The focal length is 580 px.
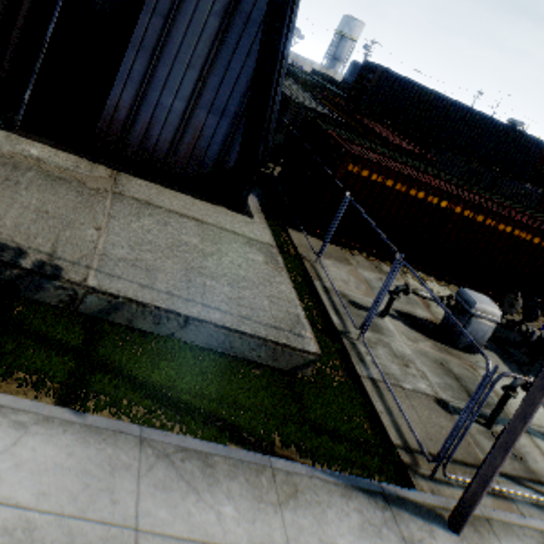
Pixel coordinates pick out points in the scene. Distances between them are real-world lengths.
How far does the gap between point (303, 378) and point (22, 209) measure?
19.9 feet

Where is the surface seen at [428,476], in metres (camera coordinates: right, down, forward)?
(2.51, 3.13, 10.08)

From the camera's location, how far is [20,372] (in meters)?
8.28

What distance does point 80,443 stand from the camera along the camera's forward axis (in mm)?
7488

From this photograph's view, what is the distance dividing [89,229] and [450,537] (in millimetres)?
7829

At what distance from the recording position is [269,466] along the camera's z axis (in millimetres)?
8633

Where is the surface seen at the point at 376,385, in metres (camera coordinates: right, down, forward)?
(2.04, 2.09, 11.97)

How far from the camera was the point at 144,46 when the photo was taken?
13.6 metres

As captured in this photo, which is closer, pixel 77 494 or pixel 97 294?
pixel 77 494

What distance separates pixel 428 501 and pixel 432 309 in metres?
8.53

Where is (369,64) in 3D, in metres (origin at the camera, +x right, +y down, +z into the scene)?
(5.74, -12.28, 32.50)

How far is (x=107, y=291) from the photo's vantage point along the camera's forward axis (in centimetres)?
963

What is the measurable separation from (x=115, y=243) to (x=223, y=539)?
578cm

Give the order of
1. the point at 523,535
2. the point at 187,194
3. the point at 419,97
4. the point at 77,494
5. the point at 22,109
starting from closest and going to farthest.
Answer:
the point at 77,494, the point at 523,535, the point at 22,109, the point at 187,194, the point at 419,97

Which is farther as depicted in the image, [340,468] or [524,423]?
[340,468]

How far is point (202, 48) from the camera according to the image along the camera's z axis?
13.9m

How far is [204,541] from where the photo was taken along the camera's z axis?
23.4ft

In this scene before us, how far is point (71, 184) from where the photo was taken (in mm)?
12684

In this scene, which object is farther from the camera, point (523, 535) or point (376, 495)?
point (523, 535)

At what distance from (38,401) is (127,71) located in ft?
29.1

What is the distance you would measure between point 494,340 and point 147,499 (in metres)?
12.8

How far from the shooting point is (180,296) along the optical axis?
10.5 metres

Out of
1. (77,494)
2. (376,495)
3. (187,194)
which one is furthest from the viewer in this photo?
(187,194)
